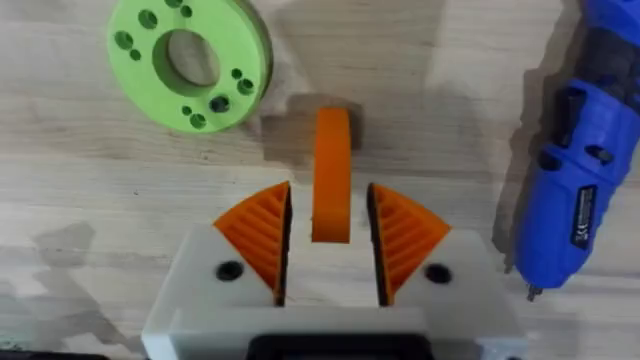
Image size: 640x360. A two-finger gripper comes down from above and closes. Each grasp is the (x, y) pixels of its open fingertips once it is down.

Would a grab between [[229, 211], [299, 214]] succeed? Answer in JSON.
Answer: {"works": false, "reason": "misses"}

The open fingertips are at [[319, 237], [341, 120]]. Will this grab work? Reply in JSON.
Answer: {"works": true}

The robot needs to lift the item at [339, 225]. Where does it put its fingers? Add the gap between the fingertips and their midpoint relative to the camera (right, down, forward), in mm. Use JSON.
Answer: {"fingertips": [[293, 176], [368, 179]], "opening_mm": 41, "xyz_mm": [3, 2, 197]}

